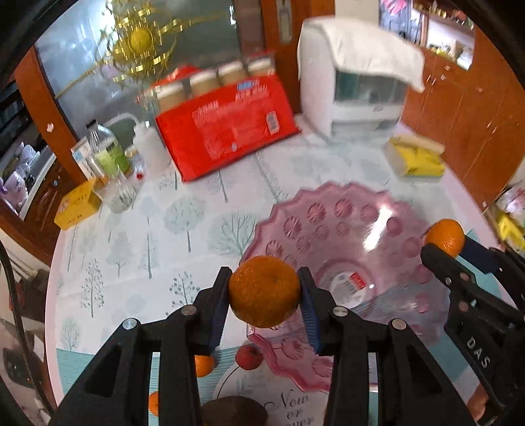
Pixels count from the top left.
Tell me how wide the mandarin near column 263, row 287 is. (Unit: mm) Roughly 37mm.
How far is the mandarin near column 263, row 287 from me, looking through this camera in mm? I'd estimate 95mm.
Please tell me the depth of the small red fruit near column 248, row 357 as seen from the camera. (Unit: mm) 198mm from the camera.
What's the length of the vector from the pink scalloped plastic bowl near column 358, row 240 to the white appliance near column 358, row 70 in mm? That's roughly 295mm.
